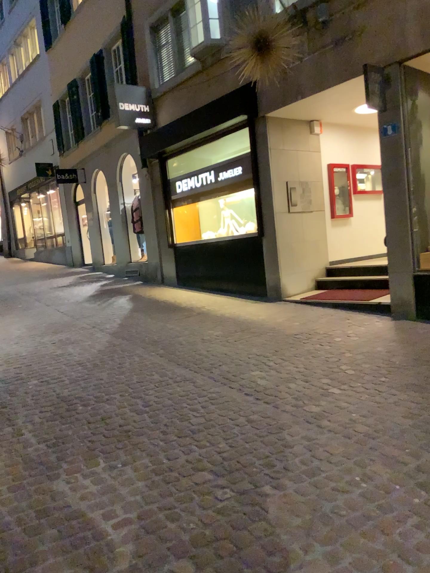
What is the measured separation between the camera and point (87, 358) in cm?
497

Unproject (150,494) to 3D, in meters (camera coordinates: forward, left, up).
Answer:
(2.46, 0.33, -1.12)

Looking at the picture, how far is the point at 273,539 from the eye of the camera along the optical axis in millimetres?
2090

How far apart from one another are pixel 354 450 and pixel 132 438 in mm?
1407

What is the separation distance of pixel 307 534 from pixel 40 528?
1236 mm

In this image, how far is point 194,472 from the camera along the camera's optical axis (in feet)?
8.73

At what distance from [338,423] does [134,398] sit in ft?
5.28

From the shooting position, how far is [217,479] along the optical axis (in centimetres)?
258

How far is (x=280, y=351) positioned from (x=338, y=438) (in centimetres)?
190

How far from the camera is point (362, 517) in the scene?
222 cm

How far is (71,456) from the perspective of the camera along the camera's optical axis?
291 cm

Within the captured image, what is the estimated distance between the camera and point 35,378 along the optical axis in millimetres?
4402

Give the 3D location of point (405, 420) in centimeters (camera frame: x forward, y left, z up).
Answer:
(318, -129, -95)

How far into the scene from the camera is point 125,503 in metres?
2.39

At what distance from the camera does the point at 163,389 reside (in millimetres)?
4008

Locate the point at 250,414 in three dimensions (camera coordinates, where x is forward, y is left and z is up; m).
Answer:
(3.44, -0.27, -0.97)
